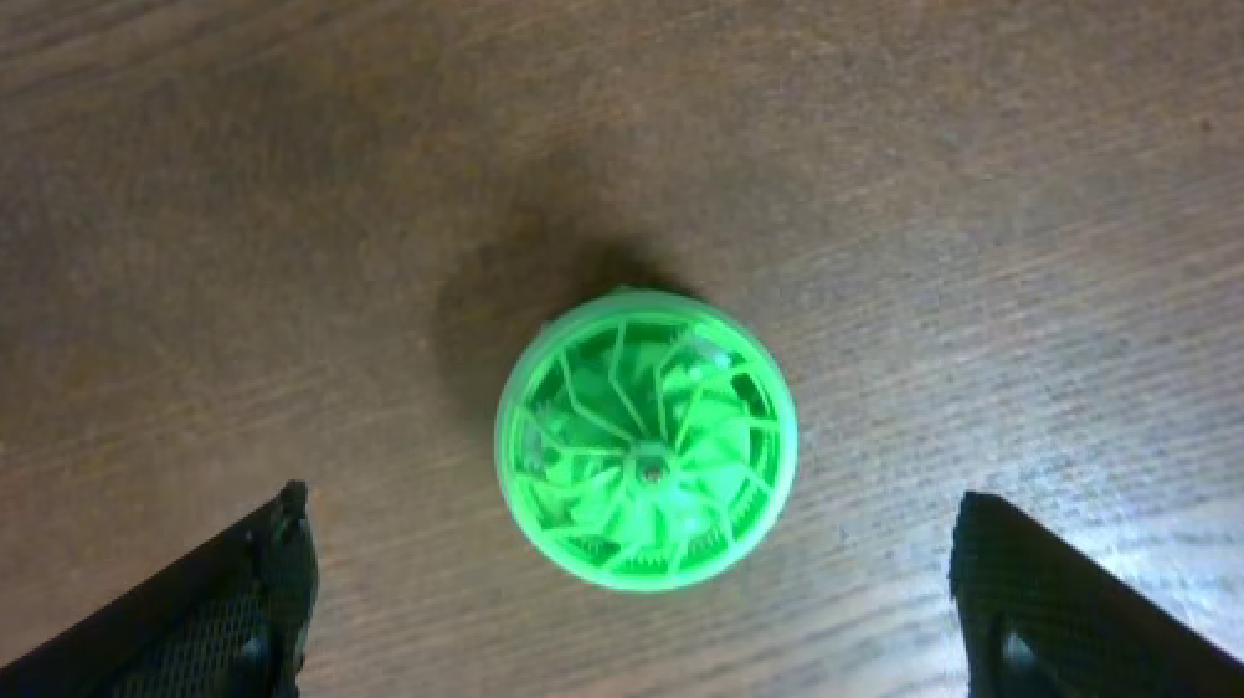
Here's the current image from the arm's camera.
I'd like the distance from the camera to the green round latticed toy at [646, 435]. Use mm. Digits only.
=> 132
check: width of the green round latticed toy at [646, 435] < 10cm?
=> Yes
